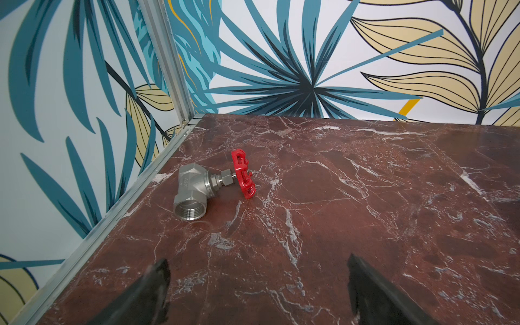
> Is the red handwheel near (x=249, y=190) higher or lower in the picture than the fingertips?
In the picture, the red handwheel near (x=249, y=190) appears higher than the fingertips.
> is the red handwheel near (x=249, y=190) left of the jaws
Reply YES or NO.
YES
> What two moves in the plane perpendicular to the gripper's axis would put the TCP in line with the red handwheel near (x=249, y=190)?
Go 1.3 cm left and 4.7 cm down.
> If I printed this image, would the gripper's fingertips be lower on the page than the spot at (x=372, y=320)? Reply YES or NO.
NO.
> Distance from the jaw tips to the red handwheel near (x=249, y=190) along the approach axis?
Roughly 12.9 cm ahead of the tips.
